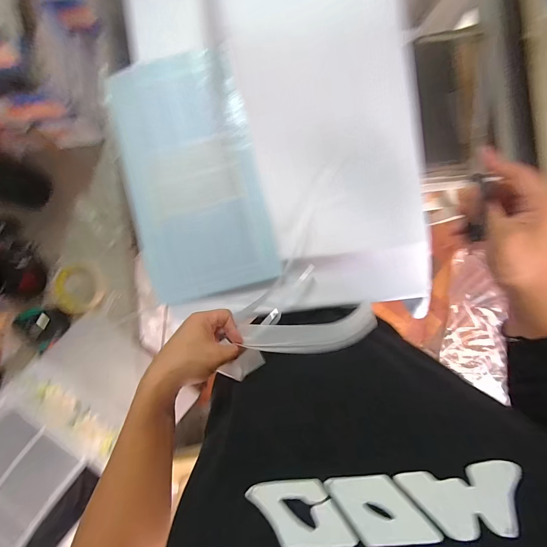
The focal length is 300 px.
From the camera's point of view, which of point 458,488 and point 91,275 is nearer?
point 458,488

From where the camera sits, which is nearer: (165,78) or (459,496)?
(459,496)

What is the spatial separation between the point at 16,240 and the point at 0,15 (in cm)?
36.8

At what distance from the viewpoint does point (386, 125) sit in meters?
0.465

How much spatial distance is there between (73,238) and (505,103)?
815mm

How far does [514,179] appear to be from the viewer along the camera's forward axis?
0.986 feet

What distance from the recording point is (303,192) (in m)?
0.461

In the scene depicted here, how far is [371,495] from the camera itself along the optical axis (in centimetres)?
18.0

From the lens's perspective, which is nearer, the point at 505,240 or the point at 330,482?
the point at 330,482

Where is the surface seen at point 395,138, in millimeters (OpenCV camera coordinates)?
(185, -205, 462)

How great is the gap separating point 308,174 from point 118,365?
0.507 meters

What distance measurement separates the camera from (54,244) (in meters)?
0.606

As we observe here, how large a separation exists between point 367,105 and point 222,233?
29.8 centimetres

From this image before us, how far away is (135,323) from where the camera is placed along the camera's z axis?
0.621 m

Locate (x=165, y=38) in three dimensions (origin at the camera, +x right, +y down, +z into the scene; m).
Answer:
(-0.165, -0.360, 0.465)

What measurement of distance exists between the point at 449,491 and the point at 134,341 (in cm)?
58.5

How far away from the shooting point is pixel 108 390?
588 mm

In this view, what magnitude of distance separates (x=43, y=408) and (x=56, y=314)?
0.170m

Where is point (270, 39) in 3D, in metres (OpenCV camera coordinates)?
(-0.004, -0.367, 0.476)

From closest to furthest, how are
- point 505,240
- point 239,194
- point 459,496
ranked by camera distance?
point 459,496 → point 505,240 → point 239,194

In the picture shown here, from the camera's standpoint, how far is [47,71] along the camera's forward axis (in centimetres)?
46.8

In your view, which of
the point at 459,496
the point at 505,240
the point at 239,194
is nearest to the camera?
the point at 459,496

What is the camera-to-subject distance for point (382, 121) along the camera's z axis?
46.6 cm
